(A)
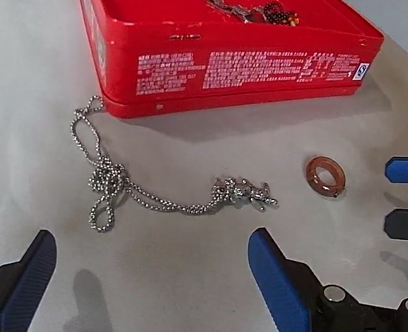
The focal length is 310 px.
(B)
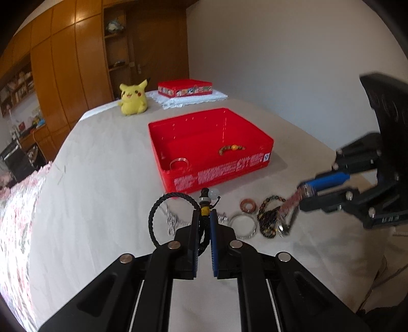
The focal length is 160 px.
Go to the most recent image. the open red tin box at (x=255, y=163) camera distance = 32 cm.
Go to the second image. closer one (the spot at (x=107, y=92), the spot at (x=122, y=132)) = The spot at (x=122, y=132).
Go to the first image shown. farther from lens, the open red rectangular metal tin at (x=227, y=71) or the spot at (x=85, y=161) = The open red rectangular metal tin at (x=227, y=71).
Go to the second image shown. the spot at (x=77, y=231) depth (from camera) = 22 cm.
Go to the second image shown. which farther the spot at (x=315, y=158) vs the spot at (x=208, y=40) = The spot at (x=208, y=40).
